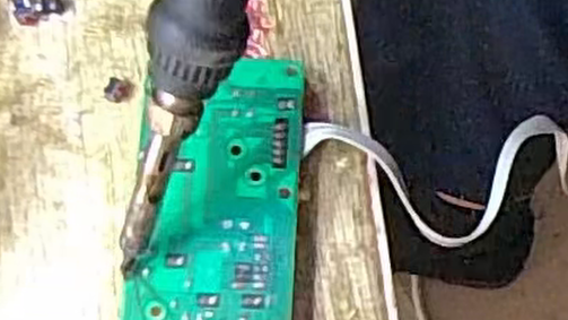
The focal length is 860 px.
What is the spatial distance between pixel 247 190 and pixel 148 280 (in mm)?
38

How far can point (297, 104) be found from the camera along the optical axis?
25.3 centimetres

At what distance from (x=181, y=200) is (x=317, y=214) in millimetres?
40

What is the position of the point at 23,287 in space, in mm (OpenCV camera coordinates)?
(-75, 37, 248)

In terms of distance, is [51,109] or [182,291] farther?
[51,109]

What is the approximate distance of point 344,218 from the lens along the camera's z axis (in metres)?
0.252

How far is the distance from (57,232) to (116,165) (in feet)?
0.086

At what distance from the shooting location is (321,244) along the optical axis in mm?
250

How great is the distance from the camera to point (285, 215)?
243mm

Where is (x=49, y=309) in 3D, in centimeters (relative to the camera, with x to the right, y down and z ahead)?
(-6.7, 4.3, 24.6)

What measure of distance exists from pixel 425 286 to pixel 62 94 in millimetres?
507

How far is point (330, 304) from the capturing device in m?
0.244

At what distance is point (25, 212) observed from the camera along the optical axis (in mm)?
255

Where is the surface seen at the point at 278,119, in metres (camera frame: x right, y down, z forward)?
(-0.002, -0.012, 0.252)

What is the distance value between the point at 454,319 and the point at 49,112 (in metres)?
0.519

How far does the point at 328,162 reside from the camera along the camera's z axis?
10.18 inches

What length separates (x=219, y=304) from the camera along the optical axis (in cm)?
23.5

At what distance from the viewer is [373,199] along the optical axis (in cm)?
25.4

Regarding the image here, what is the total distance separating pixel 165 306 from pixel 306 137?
63mm
